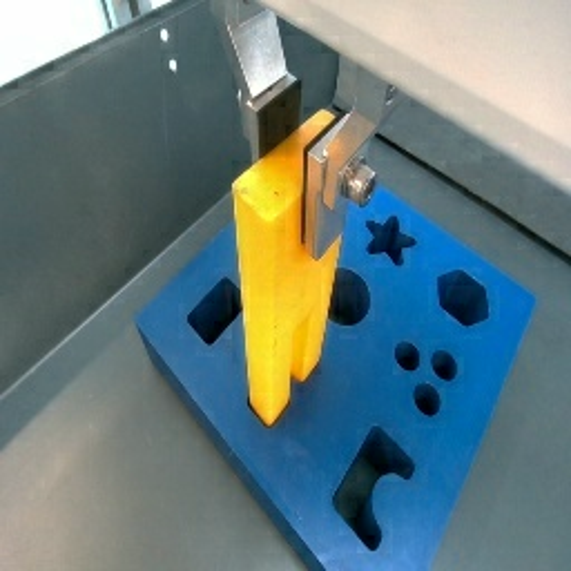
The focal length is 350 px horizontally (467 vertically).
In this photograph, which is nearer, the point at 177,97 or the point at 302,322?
the point at 302,322

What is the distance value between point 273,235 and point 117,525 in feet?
0.696

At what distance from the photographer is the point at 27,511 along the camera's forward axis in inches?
9.63

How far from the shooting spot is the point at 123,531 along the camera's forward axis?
0.240 metres

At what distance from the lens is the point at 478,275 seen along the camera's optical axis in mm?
289

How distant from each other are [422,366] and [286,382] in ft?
0.341

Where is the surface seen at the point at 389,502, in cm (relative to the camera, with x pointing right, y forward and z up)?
(6.6, 20.6, -9.8)

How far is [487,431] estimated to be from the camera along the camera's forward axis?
0.915 ft

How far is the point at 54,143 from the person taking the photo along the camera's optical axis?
263mm

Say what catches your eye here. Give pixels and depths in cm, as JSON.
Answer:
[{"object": "block", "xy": [480, 424], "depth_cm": 23.0}, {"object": "bar", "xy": [282, 291], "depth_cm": 15.5}]

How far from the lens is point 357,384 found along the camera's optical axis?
24.1cm

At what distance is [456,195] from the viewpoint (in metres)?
0.409

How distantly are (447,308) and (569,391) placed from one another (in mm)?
112

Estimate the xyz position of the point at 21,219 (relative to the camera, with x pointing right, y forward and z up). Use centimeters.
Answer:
(-19.4, 26.0, 3.7)

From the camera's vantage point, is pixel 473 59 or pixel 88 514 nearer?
pixel 473 59

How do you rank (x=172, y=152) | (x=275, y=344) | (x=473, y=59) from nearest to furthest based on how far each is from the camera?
(x=473, y=59)
(x=275, y=344)
(x=172, y=152)

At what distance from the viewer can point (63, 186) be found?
0.904ft

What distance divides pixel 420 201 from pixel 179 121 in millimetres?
273
